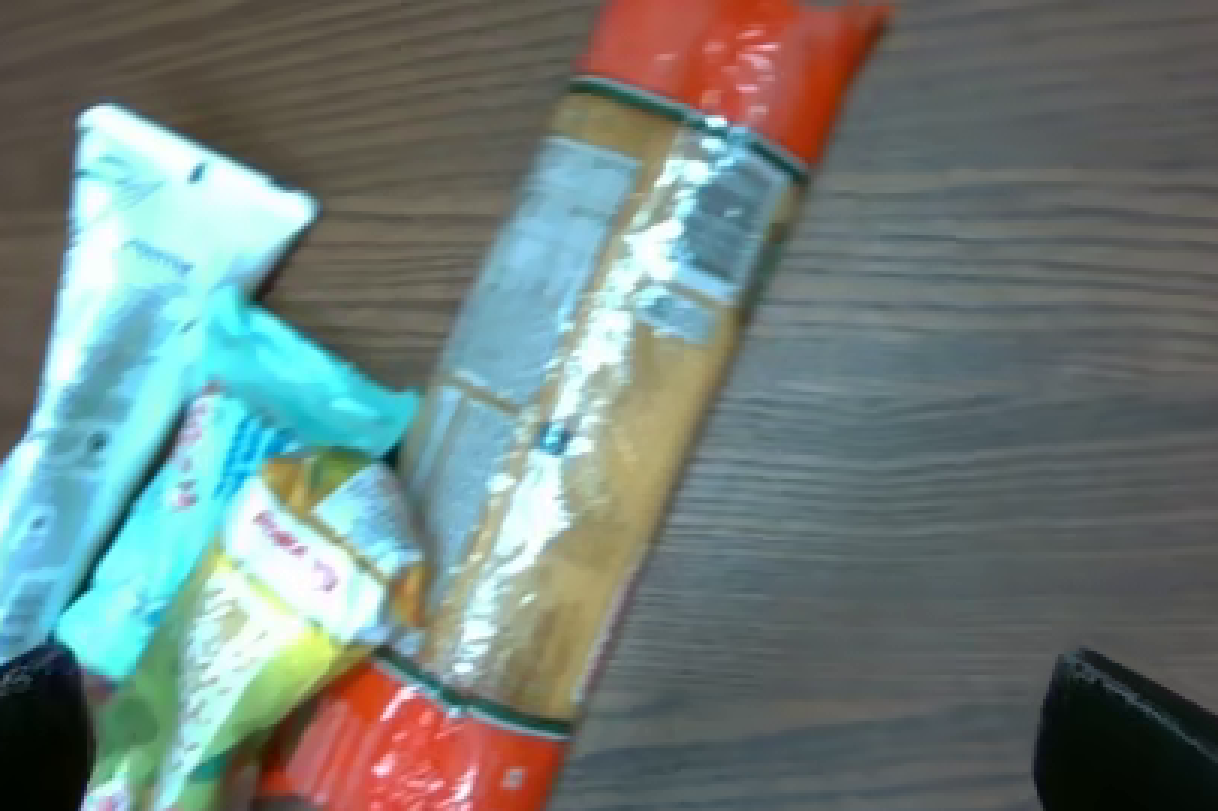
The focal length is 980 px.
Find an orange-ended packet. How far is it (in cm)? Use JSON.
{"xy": [592, 345], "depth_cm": 28.4}
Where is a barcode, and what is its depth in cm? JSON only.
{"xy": [728, 212], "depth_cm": 28.7}
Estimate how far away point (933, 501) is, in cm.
29.3
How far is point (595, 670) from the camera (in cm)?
28.9
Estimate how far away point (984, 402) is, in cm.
29.5
